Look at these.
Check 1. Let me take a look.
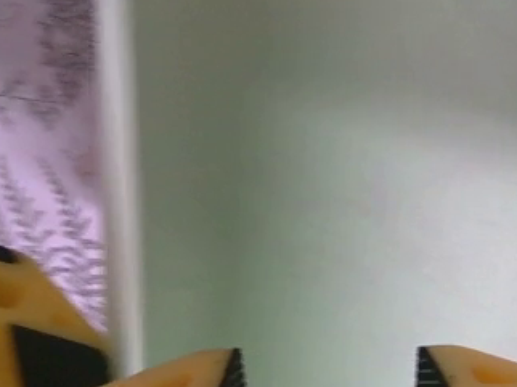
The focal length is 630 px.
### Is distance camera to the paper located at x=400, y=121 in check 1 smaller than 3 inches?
no

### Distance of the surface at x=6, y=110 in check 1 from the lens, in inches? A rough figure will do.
around 10 inches

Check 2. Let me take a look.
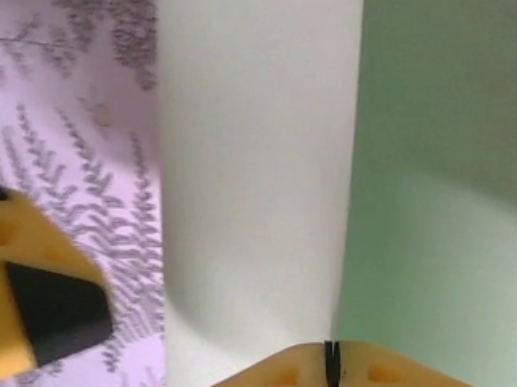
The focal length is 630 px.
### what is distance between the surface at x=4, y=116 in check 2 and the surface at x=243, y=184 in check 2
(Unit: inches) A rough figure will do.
around 7 inches

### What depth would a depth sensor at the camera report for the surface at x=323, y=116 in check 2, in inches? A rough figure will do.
around 4 inches

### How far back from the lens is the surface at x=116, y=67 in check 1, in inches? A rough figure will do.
around 8 inches

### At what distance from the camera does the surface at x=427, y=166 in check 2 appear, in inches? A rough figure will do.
around 5 inches

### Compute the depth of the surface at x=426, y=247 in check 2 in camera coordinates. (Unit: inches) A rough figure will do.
around 5 inches

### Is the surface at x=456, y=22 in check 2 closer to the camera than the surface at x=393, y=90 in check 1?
yes

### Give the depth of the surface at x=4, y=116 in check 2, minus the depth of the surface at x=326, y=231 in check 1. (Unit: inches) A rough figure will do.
4 inches

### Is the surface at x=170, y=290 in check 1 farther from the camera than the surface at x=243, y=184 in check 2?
yes

